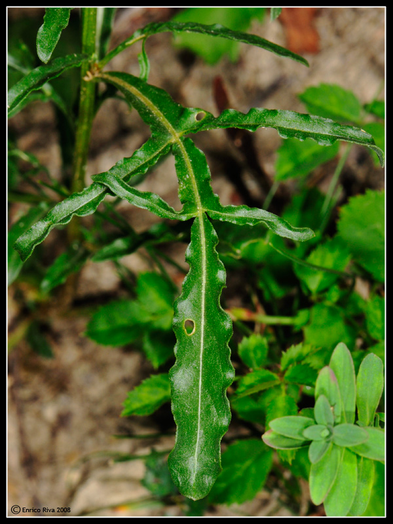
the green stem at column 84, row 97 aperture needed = 0.3 centimetres
